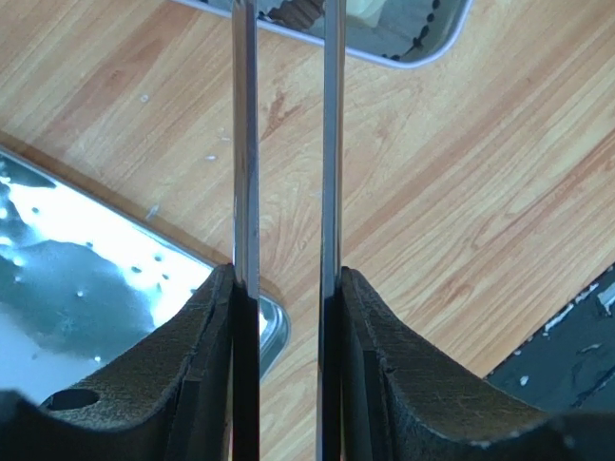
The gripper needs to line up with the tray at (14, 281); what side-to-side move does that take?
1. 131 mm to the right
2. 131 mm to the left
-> 2
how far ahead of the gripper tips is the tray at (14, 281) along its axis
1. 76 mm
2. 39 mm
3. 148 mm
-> 1
